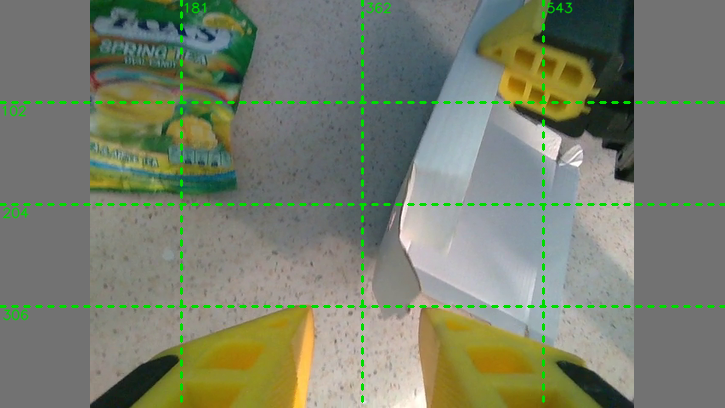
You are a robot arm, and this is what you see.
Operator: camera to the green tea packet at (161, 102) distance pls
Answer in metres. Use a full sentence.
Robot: The camera sees the green tea packet at (161, 102) at a depth of 0.224 meters.
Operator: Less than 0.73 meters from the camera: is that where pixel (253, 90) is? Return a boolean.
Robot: true
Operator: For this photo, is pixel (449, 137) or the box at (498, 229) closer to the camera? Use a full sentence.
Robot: In the comparison between pixel (449, 137) and the box at (498, 229), the closer to the camera is pixel (449, 137).
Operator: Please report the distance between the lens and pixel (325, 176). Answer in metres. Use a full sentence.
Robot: The estimated depth of pixel (325, 176) from the camera is 0.285 meters.
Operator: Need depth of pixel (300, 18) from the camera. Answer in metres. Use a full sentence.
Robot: Pixel (300, 18) sits 0.331 meters from the camera.
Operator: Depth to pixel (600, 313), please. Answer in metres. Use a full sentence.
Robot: From the lens, pixel (600, 313) is about 0.326 meters away.
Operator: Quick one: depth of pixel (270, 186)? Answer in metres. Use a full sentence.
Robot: The distance from the camera to pixel (270, 186) is 0.268 meters.
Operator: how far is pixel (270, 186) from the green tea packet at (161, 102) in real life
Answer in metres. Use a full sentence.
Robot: The green tea packet at (161, 102) and pixel (270, 186) sit about 0.095 meters from each other.
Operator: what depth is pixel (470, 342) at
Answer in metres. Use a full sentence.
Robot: Measured from the camera, pixel (470, 342) is 0.070 meters away.
